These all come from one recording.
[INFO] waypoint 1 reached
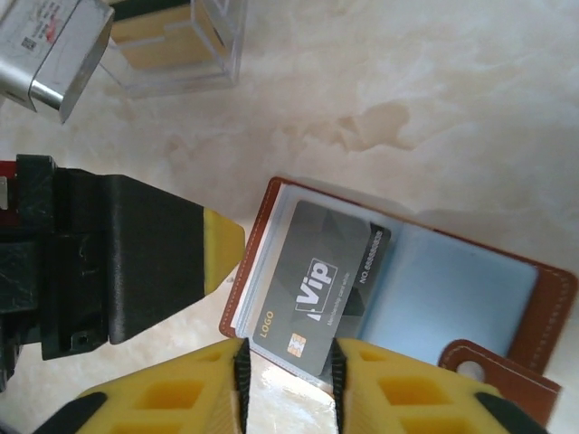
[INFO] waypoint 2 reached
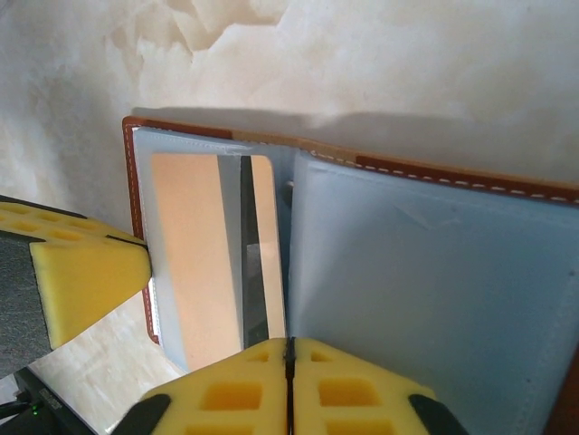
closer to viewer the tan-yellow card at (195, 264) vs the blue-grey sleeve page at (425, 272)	The blue-grey sleeve page
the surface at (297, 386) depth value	67 millimeters
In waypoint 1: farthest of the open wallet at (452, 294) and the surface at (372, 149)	The surface at (372, 149)
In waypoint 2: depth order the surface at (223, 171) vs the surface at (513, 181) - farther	The surface at (223, 171)
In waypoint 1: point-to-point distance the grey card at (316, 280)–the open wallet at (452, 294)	67 millimeters
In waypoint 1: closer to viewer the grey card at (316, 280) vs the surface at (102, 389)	The surface at (102, 389)
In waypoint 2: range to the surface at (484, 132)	69 millimeters
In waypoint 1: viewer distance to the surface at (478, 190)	172 millimeters
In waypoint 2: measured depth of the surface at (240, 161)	91 millimeters
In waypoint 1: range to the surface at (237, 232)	162 millimeters
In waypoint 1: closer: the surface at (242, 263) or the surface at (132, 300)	The surface at (132, 300)
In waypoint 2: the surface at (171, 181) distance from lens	113 millimeters
